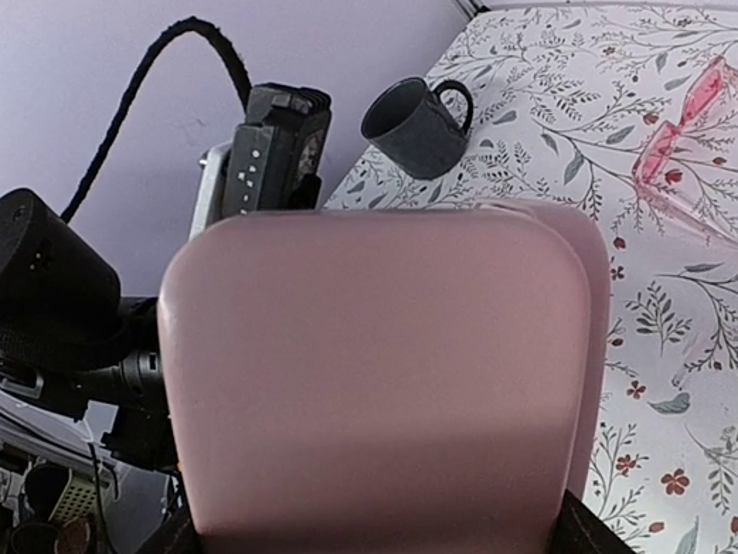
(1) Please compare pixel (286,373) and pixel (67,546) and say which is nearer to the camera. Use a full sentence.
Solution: Between pixel (286,373) and pixel (67,546), the one that comes first in depth is pixel (286,373).
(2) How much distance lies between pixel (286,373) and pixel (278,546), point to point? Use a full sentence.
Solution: Pixel (286,373) and pixel (278,546) are 3.2 cm apart.
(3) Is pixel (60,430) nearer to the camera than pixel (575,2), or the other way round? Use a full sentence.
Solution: Comparing pixel (575,2) with pixel (60,430), the nearer to the camera is pixel (575,2).
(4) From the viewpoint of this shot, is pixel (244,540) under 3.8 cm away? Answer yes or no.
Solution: No.
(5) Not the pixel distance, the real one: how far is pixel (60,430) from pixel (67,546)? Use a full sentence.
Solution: The estimated distance from pixel (67,546) to pixel (60,430) is 21.0 cm.
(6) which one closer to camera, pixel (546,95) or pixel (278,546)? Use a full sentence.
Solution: Of pixel (546,95) and pixel (278,546), nearest the camera position is pixel (278,546).
